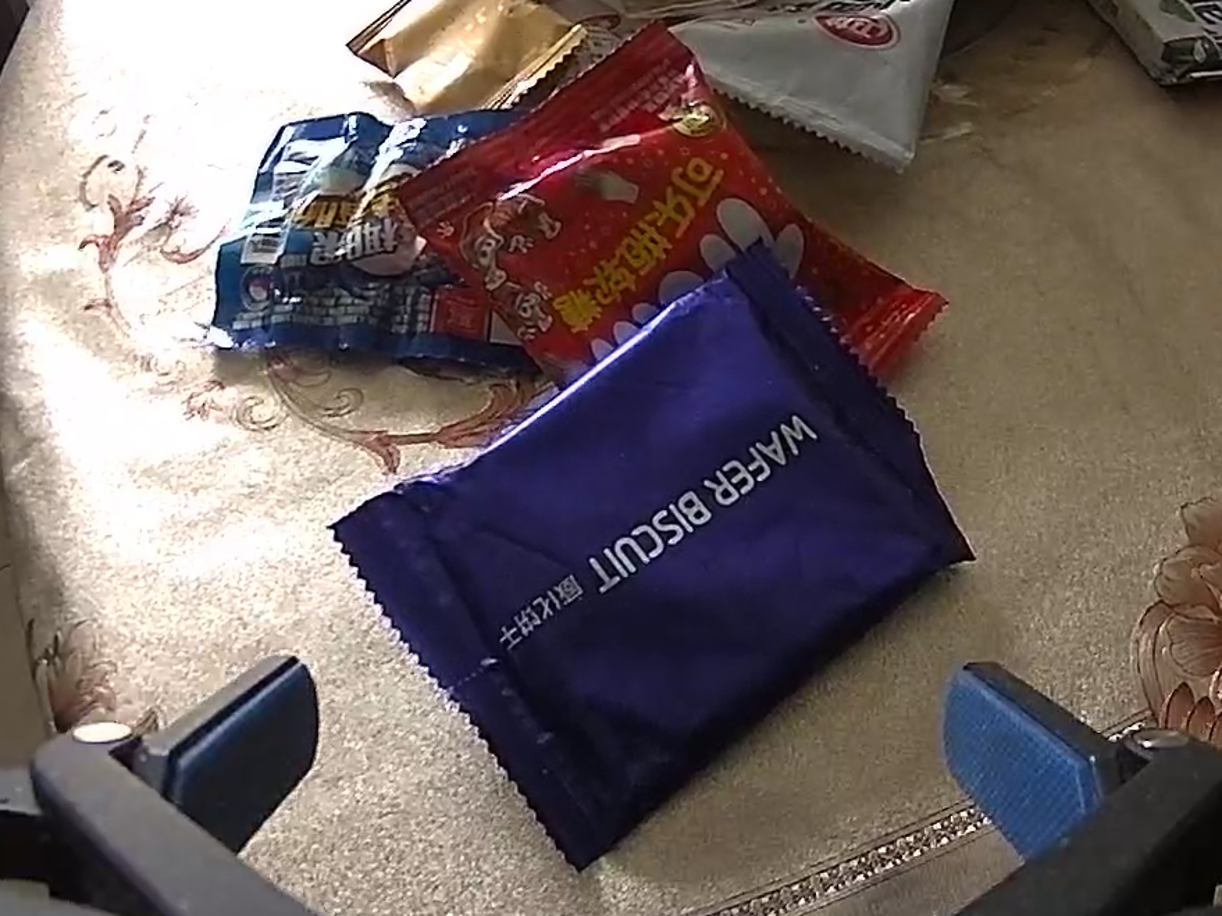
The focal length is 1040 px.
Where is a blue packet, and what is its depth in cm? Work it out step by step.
Location: (722, 505)
Endpoints: (454, 700), (877, 383)
Span in the image = sqrt((877 - 454)^2 + (700 - 383)^2) = 529 px
Actual span ≈ 9.8 cm
Depth = focal length * actual span / span in the image = 1040 * 9.8 / 529 = 19.3 cm
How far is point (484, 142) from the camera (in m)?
0.218
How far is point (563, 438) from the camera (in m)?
0.188
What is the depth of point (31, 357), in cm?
23.5
